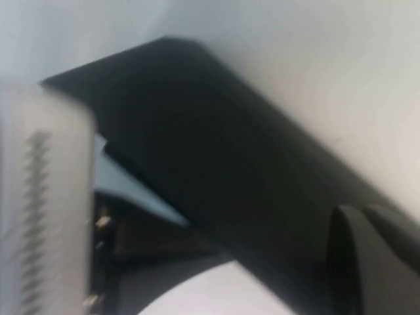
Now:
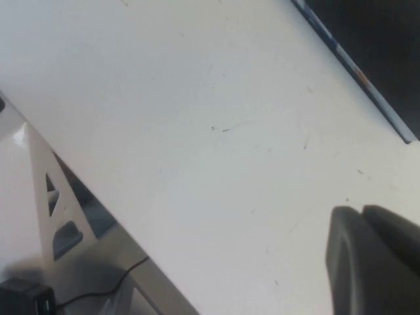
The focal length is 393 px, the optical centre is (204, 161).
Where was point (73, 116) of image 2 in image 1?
out of view
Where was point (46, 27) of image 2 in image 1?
out of view
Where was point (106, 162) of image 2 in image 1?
out of view
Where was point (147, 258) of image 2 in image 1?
out of view
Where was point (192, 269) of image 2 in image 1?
out of view
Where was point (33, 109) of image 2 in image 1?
out of view
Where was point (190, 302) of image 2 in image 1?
out of view
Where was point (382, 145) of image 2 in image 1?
out of view
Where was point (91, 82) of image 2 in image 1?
out of view
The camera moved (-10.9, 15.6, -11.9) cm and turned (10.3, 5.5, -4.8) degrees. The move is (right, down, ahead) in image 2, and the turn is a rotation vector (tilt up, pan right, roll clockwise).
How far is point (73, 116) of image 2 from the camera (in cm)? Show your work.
In image 1: out of view, so can't triangulate
Estimated depth ~ 37.0 cm
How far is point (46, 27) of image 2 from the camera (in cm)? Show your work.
In image 1: out of view, so can't triangulate
Estimated depth ~ 37.1 cm
